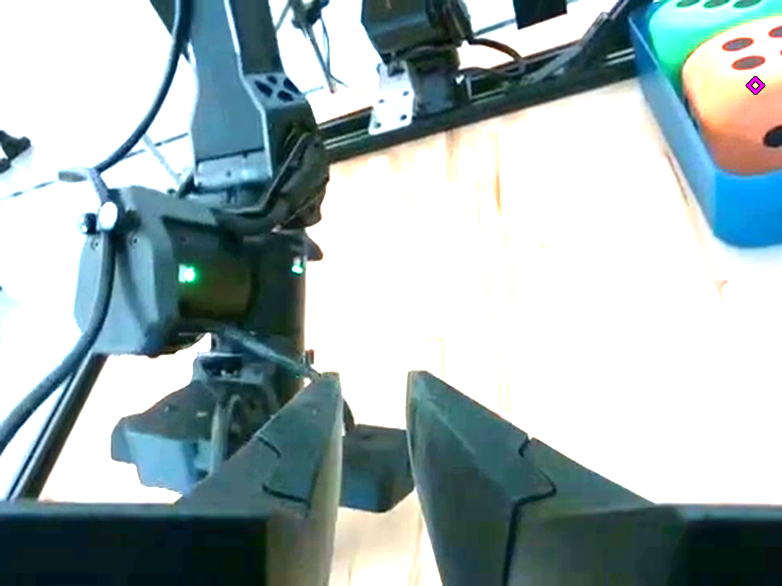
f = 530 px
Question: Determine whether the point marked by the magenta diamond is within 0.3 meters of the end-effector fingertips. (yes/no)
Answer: No.

